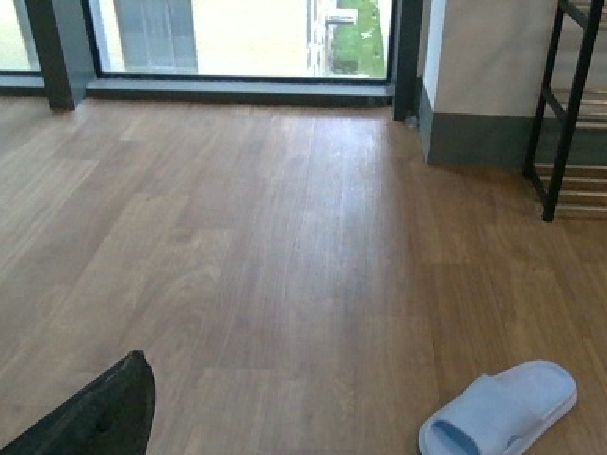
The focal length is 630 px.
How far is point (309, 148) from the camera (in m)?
1.409
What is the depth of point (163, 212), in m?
1.157
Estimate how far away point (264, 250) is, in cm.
104.5
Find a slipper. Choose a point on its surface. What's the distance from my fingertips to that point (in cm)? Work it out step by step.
Where the fingertips would meet: pixel (400, 374), depth ≈ 10.2 cm
Slipper: pixel (483, 429), depth ≈ 66.2 cm
Forward = object depth - fingertip depth = 66.2 - 10.2 = 56.0 cm
Right of the fingertips ≈ 13.7 cm
Down from the fingertips ≈ 17.6 cm
Total distance = √(forward² + right² + down²) = √(56.0² + 13.7² + 17.6²) = 60.3 cm
